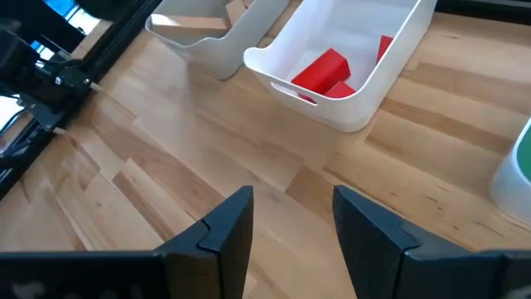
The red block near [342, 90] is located 20.5 cm from the end effector's fingertips.
